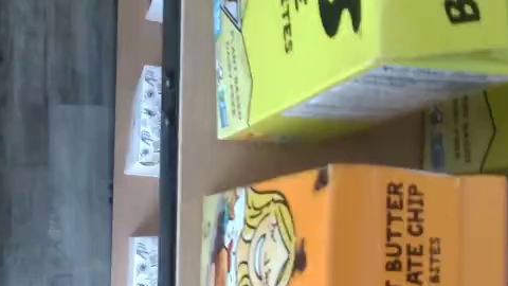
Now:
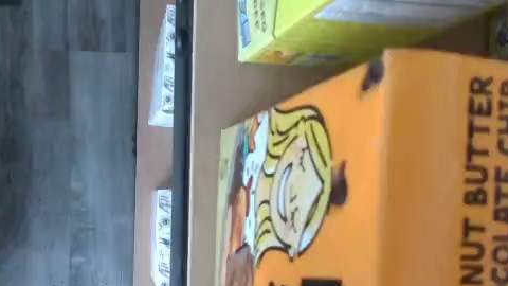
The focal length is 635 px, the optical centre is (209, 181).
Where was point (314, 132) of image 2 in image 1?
[282, 213]
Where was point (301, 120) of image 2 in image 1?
[271, 201]
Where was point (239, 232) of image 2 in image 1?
[222, 285]
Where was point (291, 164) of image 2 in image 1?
[264, 235]
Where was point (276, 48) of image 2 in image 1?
[250, 131]
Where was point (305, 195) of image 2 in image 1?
[275, 260]
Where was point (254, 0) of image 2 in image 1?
[231, 93]
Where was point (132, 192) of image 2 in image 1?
[108, 239]
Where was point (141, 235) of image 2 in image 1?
[117, 281]
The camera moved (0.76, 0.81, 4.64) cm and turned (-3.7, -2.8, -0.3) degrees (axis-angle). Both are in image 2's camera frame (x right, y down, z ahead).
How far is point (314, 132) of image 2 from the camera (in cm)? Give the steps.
In image 1: (282, 213)
Lens distortion: small
Corrected for the turn = (282, 213) rotated by (3.7, 2.8, 0.3) degrees = (313, 173)
Shift in y = 173 - 132 = 41 px
Pixels from centre = 173 - 181 = -8 px
Depth = (focal length * move down - pixels from centre * move ahead) / shift = (635 * 0.81 - (-8) * 4.64) / 41 = (514.35 - (-37.12)) / 41 = 551.47 / 41 = 13.5 cm
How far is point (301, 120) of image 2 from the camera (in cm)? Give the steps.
In image 1: (271, 201)
Lens distortion: small
Corrected for the turn = (271, 201) rotated by (3.7, 2.8, 0.3) degrees = (303, 160)
Shift in y = 160 - 120 = 40 px
Pixels from centre = 160 - 181 = -21 px
Depth = (focal length * move down - pixels from centre * move ahead) / shift = (635 * 0.81 - (-21) * 4.64) / 40 = (514.35 - (-97.44)) / 40 = 611.79 / 40 = 15.3 cm
